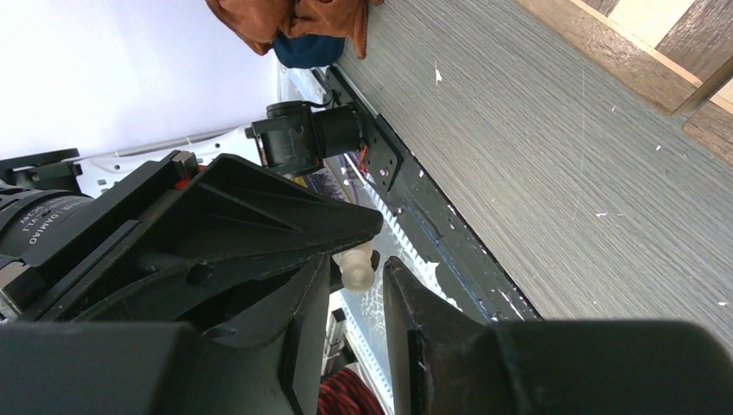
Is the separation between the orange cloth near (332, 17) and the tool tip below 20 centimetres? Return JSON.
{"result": false}
